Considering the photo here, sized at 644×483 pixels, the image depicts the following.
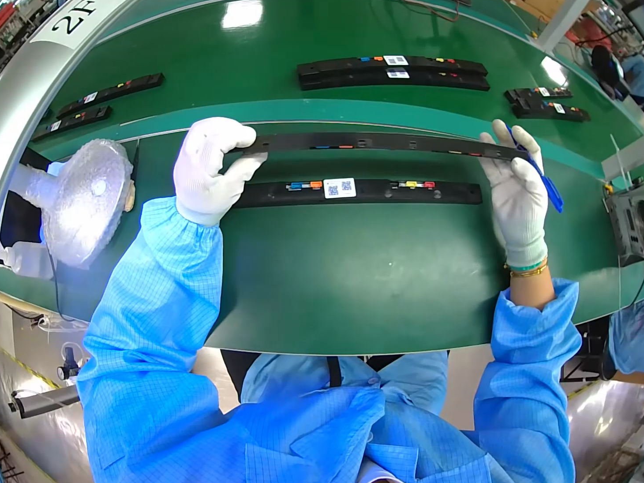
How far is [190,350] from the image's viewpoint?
0.287 m

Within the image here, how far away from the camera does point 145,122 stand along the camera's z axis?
1.131ft

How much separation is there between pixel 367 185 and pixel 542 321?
0.283 meters

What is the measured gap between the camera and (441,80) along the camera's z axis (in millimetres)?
367

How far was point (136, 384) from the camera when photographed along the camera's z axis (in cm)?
18.9

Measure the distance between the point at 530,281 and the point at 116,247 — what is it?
1.891ft

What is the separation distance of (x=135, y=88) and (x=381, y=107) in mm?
442

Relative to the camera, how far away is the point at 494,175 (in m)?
0.282

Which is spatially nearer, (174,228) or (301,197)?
(174,228)

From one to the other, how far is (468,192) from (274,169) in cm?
25.0

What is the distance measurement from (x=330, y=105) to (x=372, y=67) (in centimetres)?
10.7

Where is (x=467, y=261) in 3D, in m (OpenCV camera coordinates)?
(0.190, 0.024, 0.314)

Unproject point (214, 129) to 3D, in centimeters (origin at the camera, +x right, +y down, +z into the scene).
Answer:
(-9.3, -9.9, 20.9)

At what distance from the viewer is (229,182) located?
25.0 centimetres

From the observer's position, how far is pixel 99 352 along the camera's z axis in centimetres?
19.0

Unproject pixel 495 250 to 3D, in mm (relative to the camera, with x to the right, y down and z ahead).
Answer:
(240, 11, 318)

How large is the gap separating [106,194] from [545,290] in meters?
0.595

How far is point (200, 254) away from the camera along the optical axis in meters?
0.264

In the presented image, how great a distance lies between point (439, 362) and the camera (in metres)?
0.518
